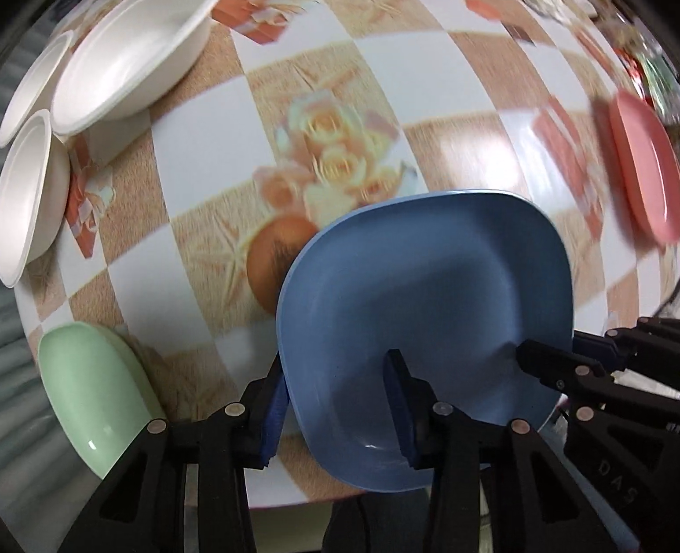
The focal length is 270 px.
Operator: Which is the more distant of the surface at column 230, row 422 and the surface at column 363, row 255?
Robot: surface at column 363, row 255
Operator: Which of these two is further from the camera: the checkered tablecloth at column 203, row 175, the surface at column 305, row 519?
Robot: surface at column 305, row 519
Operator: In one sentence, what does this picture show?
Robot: It shows black robotic gripper fingers around a blue dish on a patterned tabletop, with other colored dishes and white bowls nearby.
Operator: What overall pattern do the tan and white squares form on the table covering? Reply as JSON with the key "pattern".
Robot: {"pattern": "checkered"}
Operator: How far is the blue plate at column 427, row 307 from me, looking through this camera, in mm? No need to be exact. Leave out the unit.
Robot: 123
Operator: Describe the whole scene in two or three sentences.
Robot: A blue dish with rounded corners sits on a table with a checkered, flower-printed covering, and black gripper fingers reach over it from the bottom and right. A green dish and several white bowls are on the left, and a pink dish is at the right edge. A round brown object that looks like an onion rests beside the blue dish.
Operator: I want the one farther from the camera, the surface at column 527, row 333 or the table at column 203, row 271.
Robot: surface at column 527, row 333
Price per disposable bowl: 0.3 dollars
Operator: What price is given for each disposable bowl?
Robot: 0.3 dollars
